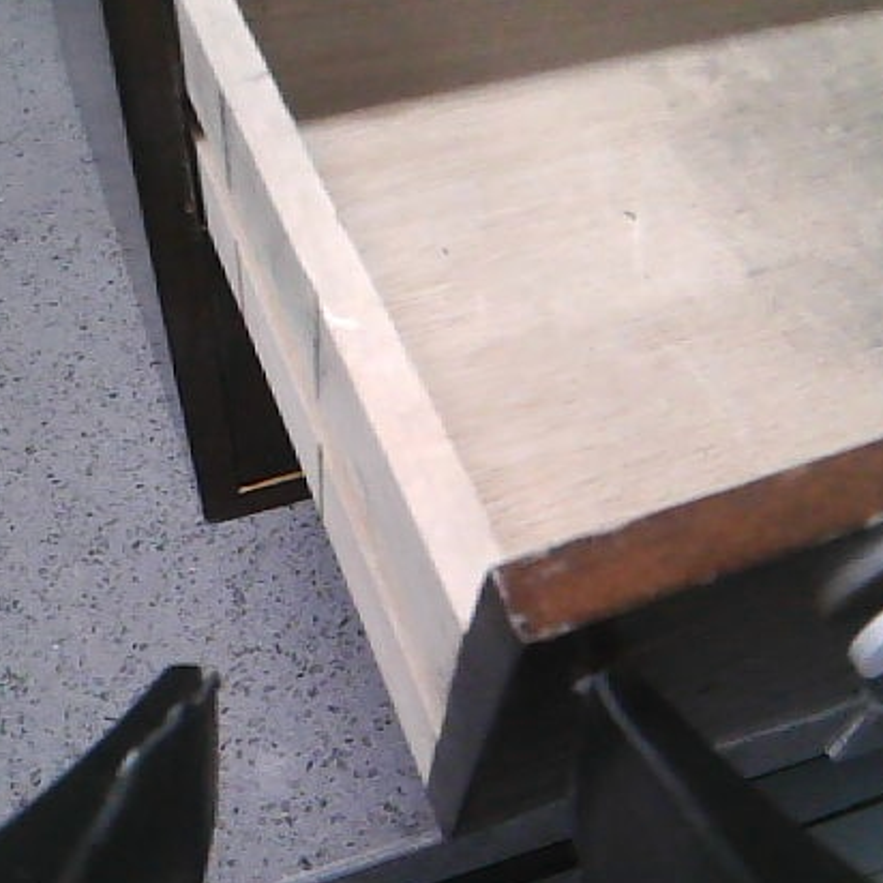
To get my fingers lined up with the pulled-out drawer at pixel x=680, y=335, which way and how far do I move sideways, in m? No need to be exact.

0.06 m right.

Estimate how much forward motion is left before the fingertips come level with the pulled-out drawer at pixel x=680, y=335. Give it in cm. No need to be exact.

About 13 cm.

